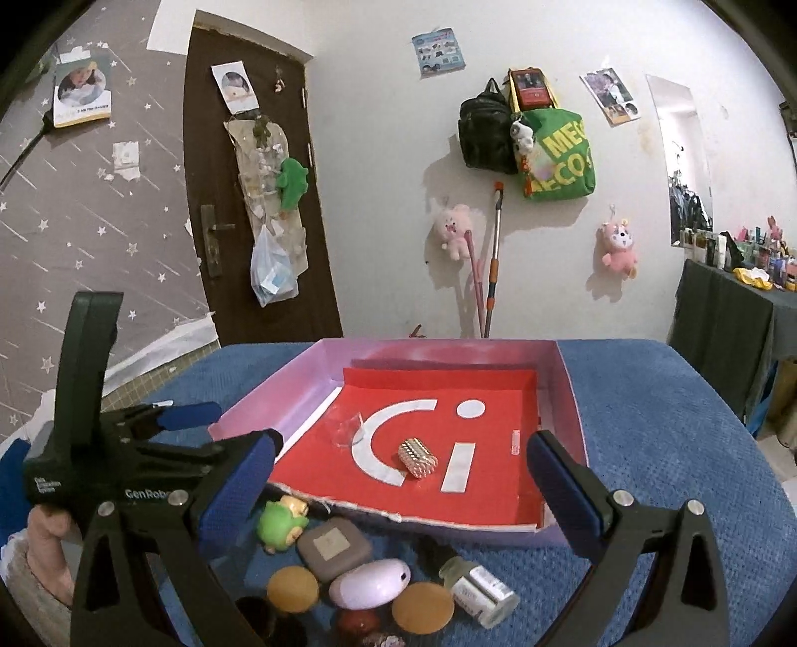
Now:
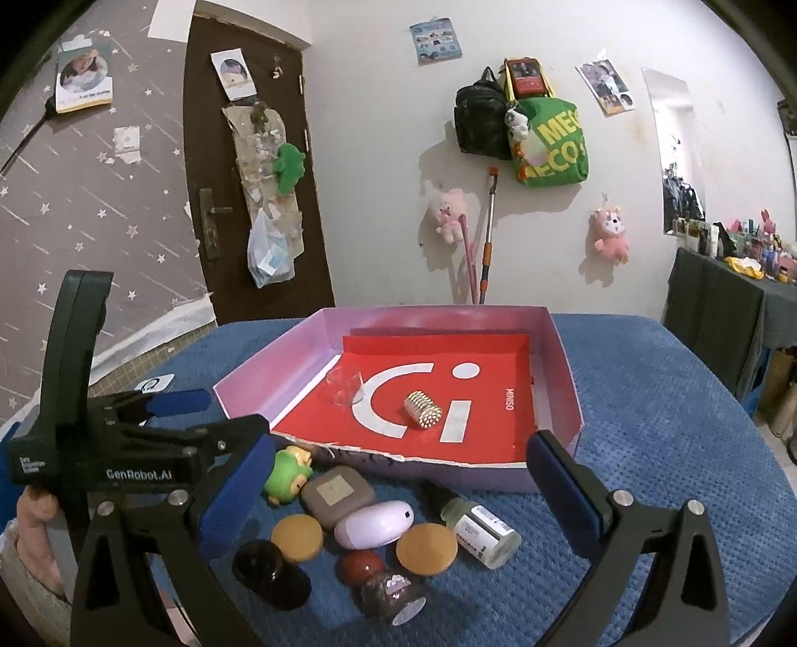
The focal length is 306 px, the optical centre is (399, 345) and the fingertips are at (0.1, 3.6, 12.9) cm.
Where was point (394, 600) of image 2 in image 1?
out of view
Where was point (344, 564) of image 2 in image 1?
[339, 621]
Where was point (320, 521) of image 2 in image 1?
[316, 575]
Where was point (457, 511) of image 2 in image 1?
[456, 570]
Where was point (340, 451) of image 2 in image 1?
[336, 506]
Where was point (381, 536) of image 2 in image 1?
[376, 598]
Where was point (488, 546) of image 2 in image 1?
[485, 609]
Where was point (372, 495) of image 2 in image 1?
[369, 551]
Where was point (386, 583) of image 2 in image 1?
[380, 643]
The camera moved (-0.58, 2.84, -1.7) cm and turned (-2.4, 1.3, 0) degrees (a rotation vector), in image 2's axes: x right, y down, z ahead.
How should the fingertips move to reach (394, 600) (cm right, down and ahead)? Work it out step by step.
Match in image 1: out of view, so can't triangulate
Estimated depth ≈ 11.9 cm
Right of the camera ≈ -0.3 cm
Down from the camera ≈ 13.4 cm
Offset = (right, down, depth) − fingertips = (-0.3, 13.4, 11.9) − (0.1, 3.6, 12.9) = (-0.4, 9.8, -1.0) cm
Would closing now pinch that exact spot? no
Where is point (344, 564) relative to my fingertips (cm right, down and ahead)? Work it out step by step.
Match in image 1: (339, 621)
Lens distortion: too large to triangulate
Estimated depth ≈ 14.8 cm
Right of the camera ≈ -3.3 cm
Down from the camera ≈ 13.2 cm
Offset = (right, down, depth) − fingertips = (-3.3, 13.2, 14.8) − (0.1, 3.6, 12.9) = (-3.4, 9.6, 1.9) cm
Would closing now pinch that exact spot? no
